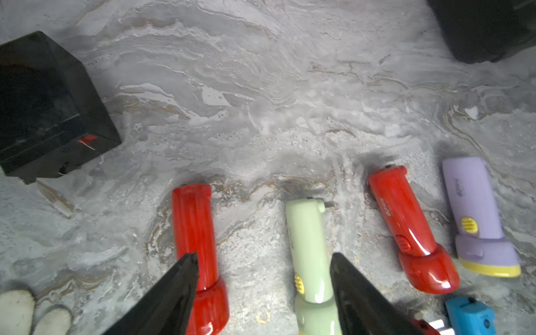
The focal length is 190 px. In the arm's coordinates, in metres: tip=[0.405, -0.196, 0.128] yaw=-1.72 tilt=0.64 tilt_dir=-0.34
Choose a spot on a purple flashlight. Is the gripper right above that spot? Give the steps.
Purple flashlight: at (473, 208)
Spot straight below the gripper: (250, 224)
Offset right in the image ≈ 0.258 m
Offset up in the image ≈ 0.012 m
Image right, in the arm's axes = (cos(yaw), sin(yaw)) = (cos(-1.72), sin(-1.72)) = (-0.149, -0.989)
Image up, in the arm's axes = (-sin(yaw), cos(yaw)) = (0.989, -0.149)
Move = offset right × image right + offset up × image up = 0.258 × (-0.149, -0.989) + 0.012 × (0.989, -0.149) = (-0.027, -0.257) m
New position = tip + move = (0.405, -0.196) + (-0.027, -0.257) = (0.378, -0.453) m
Length of the move = √((-0.027)² + (-0.257)²) = 0.258 m
Lined up (within 0.02 m)? 0.258 ≥ 0.02, so no
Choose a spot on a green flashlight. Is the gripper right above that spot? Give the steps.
Green flashlight: at (307, 246)
Spot straight below the gripper: (250, 224)
Offset right in the image ≈ 0.055 m
Offset up in the image ≈ -0.017 m
Image right, in the arm's axes = (cos(yaw), sin(yaw)) = (cos(-1.72), sin(-1.72)) = (-0.149, -0.989)
Image up, in the arm's axes = (-sin(yaw), cos(yaw)) = (0.989, -0.149)
Move = offset right × image right + offset up × image up = 0.055 × (-0.149, -0.989) + (-0.017) × (0.989, -0.149) = (-0.025, -0.052) m
New position = tip + move = (0.405, -0.196) + (-0.025, -0.052) = (0.380, -0.248) m
Length of the move = √((-0.025)² + (-0.052)²) = 0.058 m
Lined up (within 0.02 m)? 0.058 ≥ 0.02, so no
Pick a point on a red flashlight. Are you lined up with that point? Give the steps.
Red flashlight: at (194, 220)
Spot straight below the gripper: (250, 224)
Offset right in the image ≈ -0.054 m
Offset up in the image ≈ 0.009 m
Image right, in the arm's axes = (cos(yaw), sin(yaw)) = (cos(-1.72), sin(-1.72)) = (-0.149, -0.989)
Image up, in the arm's axes = (-sin(yaw), cos(yaw)) = (0.989, -0.149)
Move = offset right × image right + offset up × image up = -0.054 × (-0.149, -0.989) + 0.009 × (0.989, -0.149) = (0.017, 0.052) m
New position = tip + move = (0.405, -0.196) + (0.017, 0.052) = (0.422, -0.144) m
Length of the move = √(0.017² + 0.052²) = 0.055 m
Lined up (within 0.02 m)? 0.055 ≥ 0.02, so no
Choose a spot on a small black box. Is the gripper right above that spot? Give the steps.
Small black box: at (49, 110)
Spot straight below the gripper: (250, 224)
Offset right in the image ≈ -0.169 m
Offset up in the image ≈ 0.097 m
Image right, in the arm's axes = (cos(yaw), sin(yaw)) = (cos(-1.72), sin(-1.72)) = (-0.149, -0.989)
Image up, in the arm's axes = (-sin(yaw), cos(yaw)) = (0.989, -0.149)
Move = offset right × image right + offset up × image up = -0.169 × (-0.149, -0.989) + 0.097 × (0.989, -0.149) = (0.121, 0.153) m
New position = tip + move = (0.405, -0.196) + (0.121, 0.153) = (0.526, -0.043) m
Length of the move = √(0.121² + 0.153²) = 0.195 m
Lined up (within 0.02 m)? 0.195 ≥ 0.02, so no
